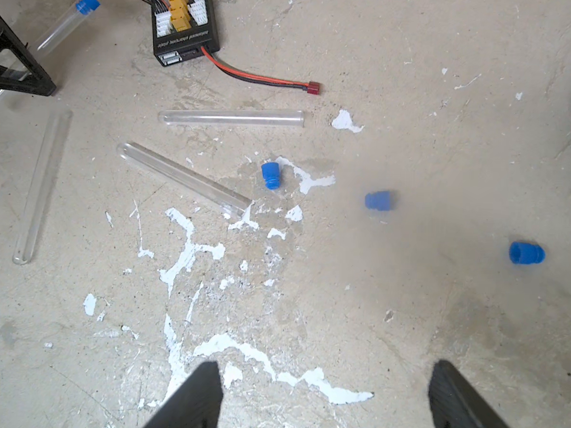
Operator: Please estimate the fingertips' distance from the blue stopper seen at (527, 253). Use millimeters. Just the number.
Robot: 213
